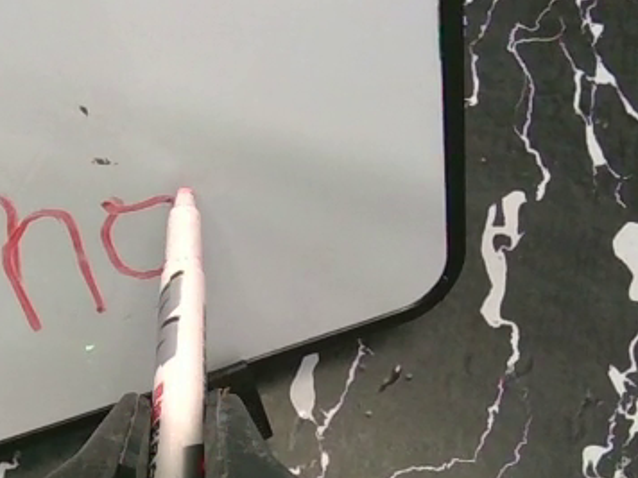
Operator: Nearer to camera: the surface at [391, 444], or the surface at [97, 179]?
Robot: The surface at [97, 179].
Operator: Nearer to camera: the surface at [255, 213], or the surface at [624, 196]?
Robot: The surface at [255, 213].
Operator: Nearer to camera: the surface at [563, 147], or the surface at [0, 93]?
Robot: The surface at [0, 93].
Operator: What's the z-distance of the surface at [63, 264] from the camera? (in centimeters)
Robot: ~19.5 centimetres.
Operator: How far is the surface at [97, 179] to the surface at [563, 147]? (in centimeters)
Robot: ~18.5 centimetres.
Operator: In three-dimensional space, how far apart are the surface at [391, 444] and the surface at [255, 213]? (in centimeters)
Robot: ~9.8 centimetres.
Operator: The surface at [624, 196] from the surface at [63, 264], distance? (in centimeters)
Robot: ~20.4 centimetres.
